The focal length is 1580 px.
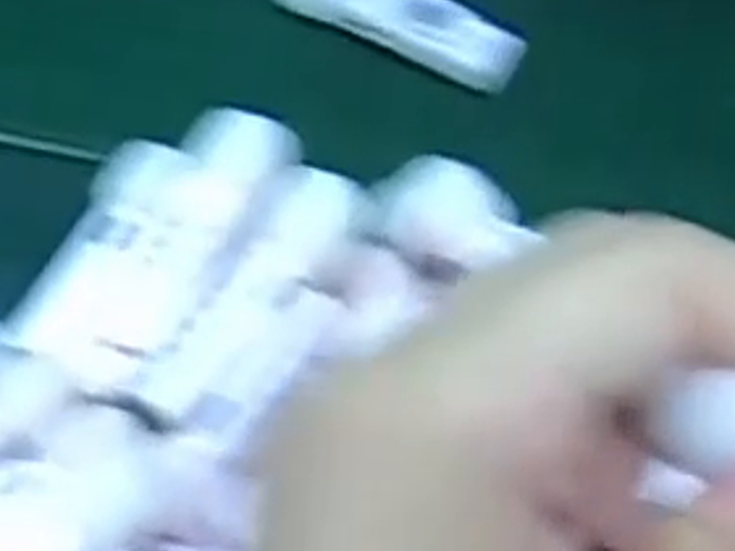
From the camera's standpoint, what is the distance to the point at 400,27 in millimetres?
431

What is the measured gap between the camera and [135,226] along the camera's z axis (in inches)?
14.79

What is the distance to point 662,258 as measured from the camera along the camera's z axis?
0.572 feet

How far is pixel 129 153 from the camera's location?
15.19 inches

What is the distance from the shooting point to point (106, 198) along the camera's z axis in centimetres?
38.0
